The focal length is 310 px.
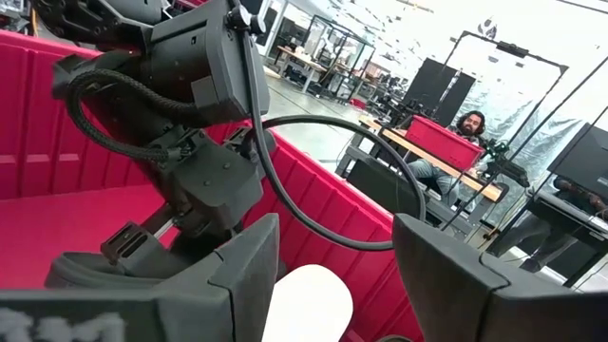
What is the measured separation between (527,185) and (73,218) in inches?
109.58

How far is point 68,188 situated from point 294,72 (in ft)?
20.330

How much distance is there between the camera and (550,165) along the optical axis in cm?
220.0

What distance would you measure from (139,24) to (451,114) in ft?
12.314

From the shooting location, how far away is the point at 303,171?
14.84 inches

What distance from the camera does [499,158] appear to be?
2440 millimetres

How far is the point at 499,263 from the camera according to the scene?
0.068 metres

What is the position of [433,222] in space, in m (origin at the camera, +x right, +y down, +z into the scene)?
(1.053, 0.417, 2.512)

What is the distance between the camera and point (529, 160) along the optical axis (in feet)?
13.114

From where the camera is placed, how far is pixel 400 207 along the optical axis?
87.33 inches

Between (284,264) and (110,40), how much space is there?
30.3 cm

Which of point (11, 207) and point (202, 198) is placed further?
point (11, 207)

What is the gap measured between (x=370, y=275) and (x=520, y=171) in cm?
260.6

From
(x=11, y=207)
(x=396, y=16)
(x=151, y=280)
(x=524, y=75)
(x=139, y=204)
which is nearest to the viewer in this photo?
(x=151, y=280)

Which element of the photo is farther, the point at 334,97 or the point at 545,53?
the point at 334,97

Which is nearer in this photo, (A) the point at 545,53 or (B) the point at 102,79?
(B) the point at 102,79

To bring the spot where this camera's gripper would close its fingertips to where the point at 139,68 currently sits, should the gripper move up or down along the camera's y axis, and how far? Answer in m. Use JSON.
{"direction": "up", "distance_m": 0.090}

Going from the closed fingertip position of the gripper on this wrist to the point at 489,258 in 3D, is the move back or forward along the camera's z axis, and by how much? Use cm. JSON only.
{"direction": "back", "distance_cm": 4.0}

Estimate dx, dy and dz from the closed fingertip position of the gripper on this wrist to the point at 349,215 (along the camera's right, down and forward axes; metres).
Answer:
(0.038, 0.030, 0.234)

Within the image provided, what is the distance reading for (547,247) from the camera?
7.945 ft

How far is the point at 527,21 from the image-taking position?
3786 millimetres

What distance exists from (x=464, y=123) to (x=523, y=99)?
1.053 m

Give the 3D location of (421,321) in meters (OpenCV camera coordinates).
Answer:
(0.033, 0.042, 0.085)

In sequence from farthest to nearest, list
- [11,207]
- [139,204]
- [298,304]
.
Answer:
[139,204], [11,207], [298,304]

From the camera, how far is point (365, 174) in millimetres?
2353

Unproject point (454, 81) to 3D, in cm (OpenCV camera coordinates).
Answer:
(168.4, -102.8, 344.2)

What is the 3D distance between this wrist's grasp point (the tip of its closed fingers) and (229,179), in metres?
0.152
